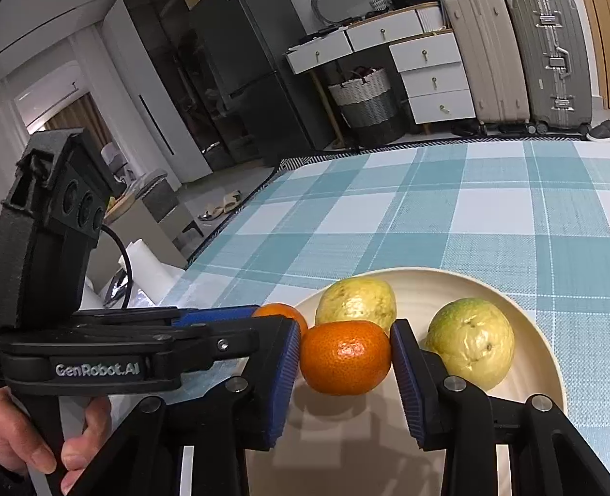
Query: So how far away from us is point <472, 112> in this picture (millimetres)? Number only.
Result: 1268
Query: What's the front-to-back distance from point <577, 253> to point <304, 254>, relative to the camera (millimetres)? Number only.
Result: 161
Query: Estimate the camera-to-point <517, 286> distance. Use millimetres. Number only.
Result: 166
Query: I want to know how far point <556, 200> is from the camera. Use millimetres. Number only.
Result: 198
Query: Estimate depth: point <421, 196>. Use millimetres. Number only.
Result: 300
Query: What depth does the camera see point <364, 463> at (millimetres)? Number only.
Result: 138
